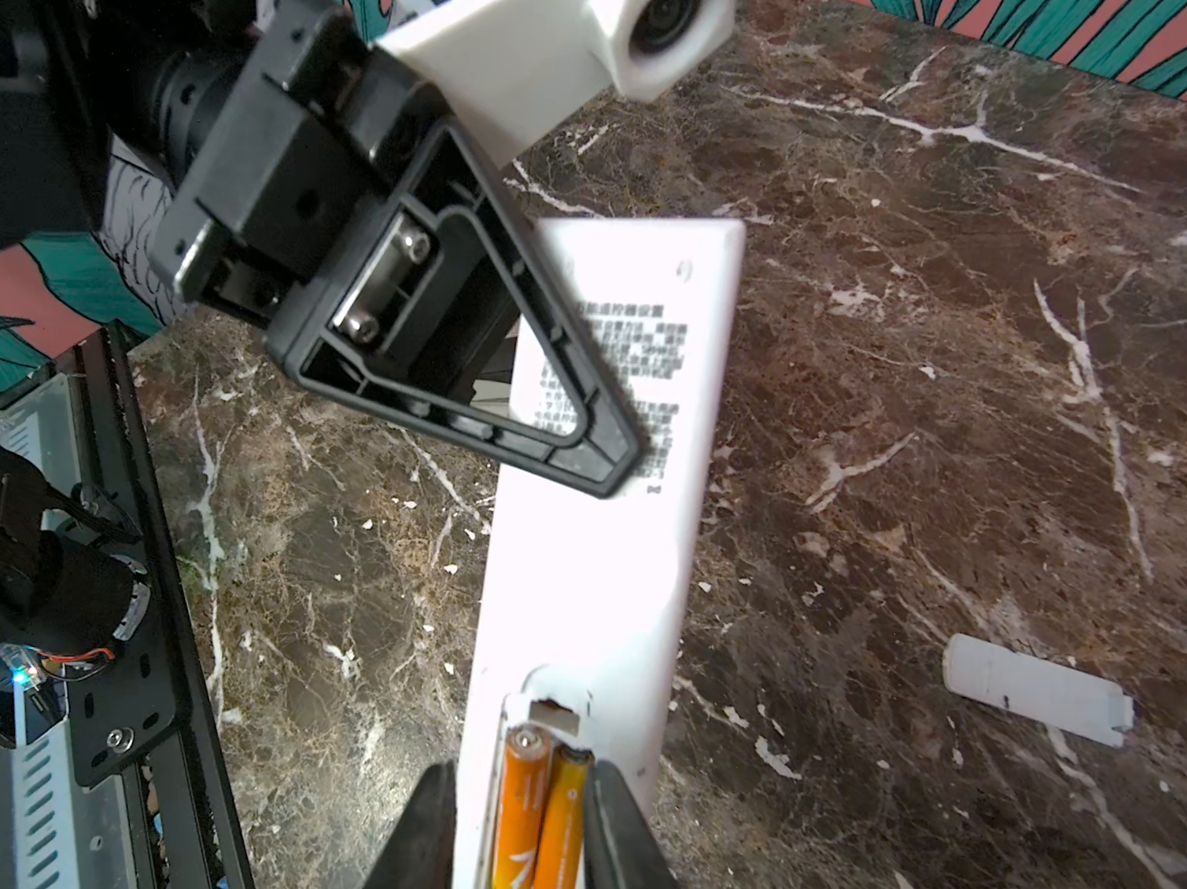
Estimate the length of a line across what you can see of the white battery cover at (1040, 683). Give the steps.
True size ≈ 2.5 cm
Edge pixels: (1029, 717), (1048, 660)
Apparent size = sqrt((1048 - 1029)^2 + (717 - 660)^2) = 60 px
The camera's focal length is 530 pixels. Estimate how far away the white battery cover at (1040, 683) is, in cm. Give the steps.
Depth = focal length * true size / apparent size = 530 * 2.5 / 60 = 22.1 cm
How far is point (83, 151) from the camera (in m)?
0.147
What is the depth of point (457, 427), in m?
0.125
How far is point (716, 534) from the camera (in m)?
0.291
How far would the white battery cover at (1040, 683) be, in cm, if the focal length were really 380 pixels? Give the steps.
Depth = focal length * true size / apparent size = 380 * 2.5 / 60 = 15.8 cm
